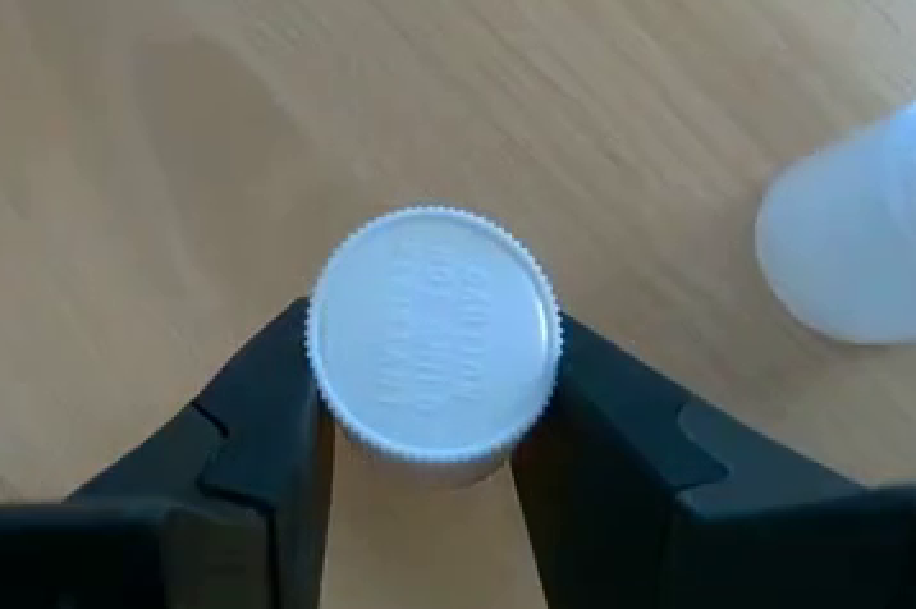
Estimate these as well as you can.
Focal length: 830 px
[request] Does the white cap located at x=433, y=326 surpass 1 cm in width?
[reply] yes
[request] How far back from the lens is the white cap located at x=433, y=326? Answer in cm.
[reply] About 8.3 cm.
